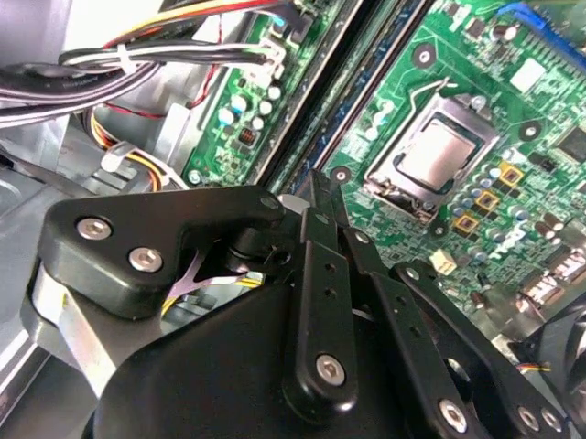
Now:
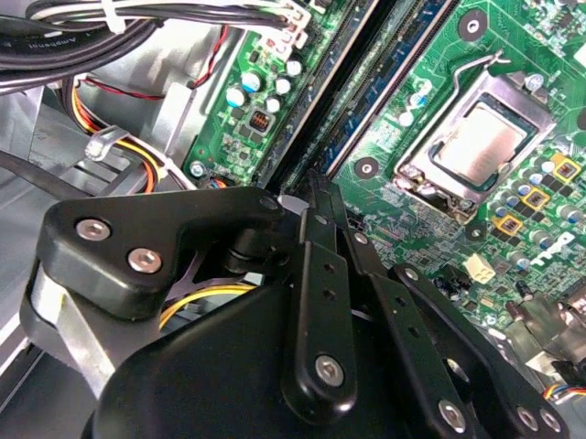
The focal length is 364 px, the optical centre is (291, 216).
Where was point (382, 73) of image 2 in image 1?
[348, 97]
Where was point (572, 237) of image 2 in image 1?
[523, 233]
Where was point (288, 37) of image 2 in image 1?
[268, 69]
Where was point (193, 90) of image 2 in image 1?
[191, 109]
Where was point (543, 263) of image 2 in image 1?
[500, 257]
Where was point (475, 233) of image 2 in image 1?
[438, 231]
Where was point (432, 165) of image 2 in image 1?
[397, 173]
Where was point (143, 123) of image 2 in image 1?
[147, 138]
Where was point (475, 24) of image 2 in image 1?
[426, 55]
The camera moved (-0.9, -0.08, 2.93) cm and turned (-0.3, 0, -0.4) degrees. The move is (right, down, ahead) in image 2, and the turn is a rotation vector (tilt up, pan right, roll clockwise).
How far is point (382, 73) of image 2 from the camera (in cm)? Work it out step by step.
Match in image 1: (348, 97)
Lens distortion: small
With the camera's turn undone = (348, 97) rotated by (0.3, 0, 0.4) degrees = (349, 95)
Parallax in x = 349 - 382 = -33 px
Pixels from centre = 349 - 291 = 58 px
Depth = (focal length * move right - pixels from centre * move ahead) / parallax = (364 * (-0.9) - 58 * 2.93) / (-33) = (-327.6 - 169.94) / (-33) = -497.54 / (-33) = 15.1 cm
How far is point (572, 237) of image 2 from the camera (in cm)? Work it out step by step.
Match in image 1: (523, 233)
Lens distortion: small
With the camera's turn undone = (523, 233) rotated by (0.3, 0, 0.4) degrees = (523, 233)
Parallax in x = 523 - 572 = -49 px
Pixels from centre = 523 - 291 = 232 px
Depth = (focal length * move right - pixels from centre * move ahead) / parallax = (364 * (-0.9) - 232 * 2.93) / (-49) = (-327.6 - 679.76) / (-49) = -1007.36 / (-49) = 20.6 cm
